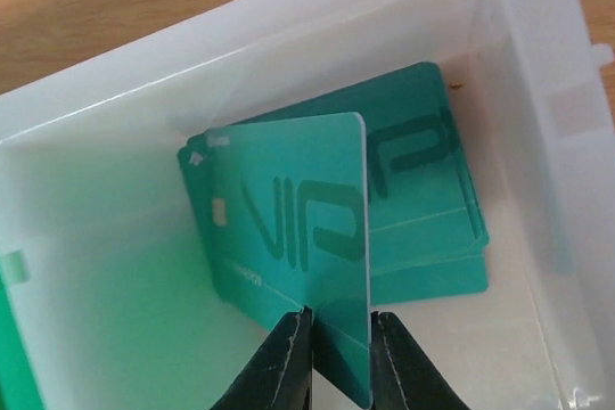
For the white plastic bin at 100,305 to be centred across the width of the image, it must move to the right.
The horizontal direction the thin teal plastic card at 305,238 must move in the image to reach the white plastic bin at 100,305 is left.
The way the thin teal plastic card at 305,238 must go, vertically in the frame, to land at the white plastic bin at 100,305 is down.
